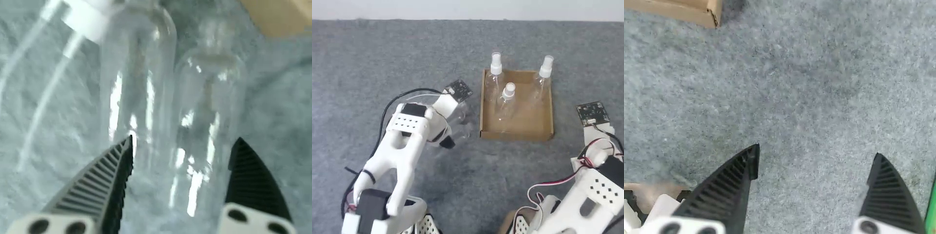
Prompt: Which one is closer up, pixel (907, 168) or pixel (873, 59)?
Response: Pixel (873, 59).

Prompt: What's the camera's distance to pixel (815, 97)?
Response: 22.0 cm.

Prompt: Estimate the distance from the camera to the grey carpet located at (819, 73).
Response: 21.6 cm.

Prompt: Depth-wise, pixel (840, 45) or pixel (632, 81): which comes first?
Response: Pixel (632, 81).

